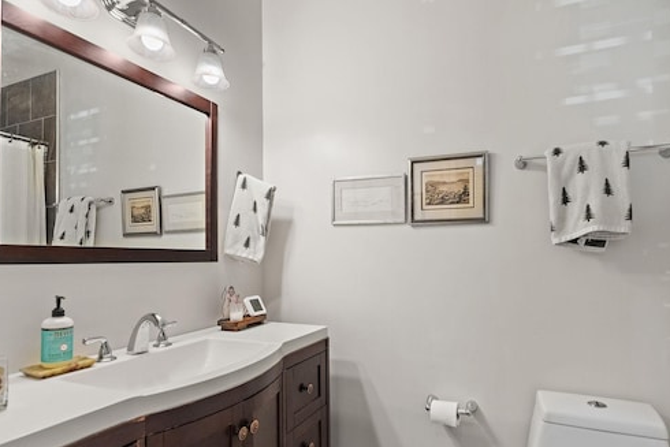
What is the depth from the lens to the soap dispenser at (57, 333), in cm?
110.8
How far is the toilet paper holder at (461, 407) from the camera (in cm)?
166.5
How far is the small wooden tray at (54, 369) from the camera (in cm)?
107.3
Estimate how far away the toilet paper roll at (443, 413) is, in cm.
162.9
